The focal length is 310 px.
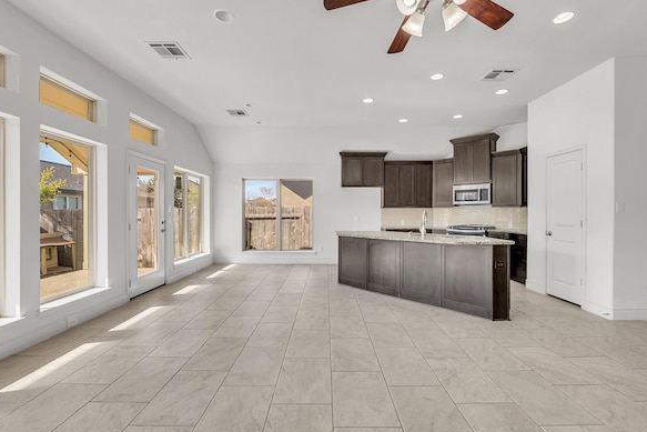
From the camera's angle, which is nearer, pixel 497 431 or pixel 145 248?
pixel 497 431

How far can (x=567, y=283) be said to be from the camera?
14.1 ft

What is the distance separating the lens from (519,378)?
7.77 feet

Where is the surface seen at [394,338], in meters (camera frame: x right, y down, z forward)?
(0.72, 1.23, 3.14)

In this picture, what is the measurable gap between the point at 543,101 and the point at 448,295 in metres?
3.30

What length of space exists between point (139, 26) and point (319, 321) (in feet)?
11.6

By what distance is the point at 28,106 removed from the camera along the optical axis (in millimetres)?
2876

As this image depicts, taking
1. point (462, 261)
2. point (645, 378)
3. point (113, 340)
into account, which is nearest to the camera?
point (645, 378)

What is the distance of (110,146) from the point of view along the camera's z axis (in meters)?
4.01

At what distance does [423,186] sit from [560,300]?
3.79 meters

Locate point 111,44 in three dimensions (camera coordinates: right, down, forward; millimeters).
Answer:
(-2261, -1822, 3345)

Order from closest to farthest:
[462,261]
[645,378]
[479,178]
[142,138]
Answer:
[645,378]
[462,261]
[142,138]
[479,178]

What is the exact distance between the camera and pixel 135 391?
86.0 inches

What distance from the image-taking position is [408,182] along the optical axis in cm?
755

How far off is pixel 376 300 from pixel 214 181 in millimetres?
5203

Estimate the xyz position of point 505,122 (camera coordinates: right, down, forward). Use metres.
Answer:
(3.50, -1.79, 6.02)

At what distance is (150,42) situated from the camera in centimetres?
330

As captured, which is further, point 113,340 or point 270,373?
point 113,340

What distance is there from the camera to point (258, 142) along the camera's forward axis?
708 centimetres

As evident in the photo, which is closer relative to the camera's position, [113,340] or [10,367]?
[10,367]

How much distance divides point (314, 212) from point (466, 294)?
4519 millimetres

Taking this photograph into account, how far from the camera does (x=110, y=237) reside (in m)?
4.00

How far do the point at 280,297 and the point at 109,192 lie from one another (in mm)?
2674
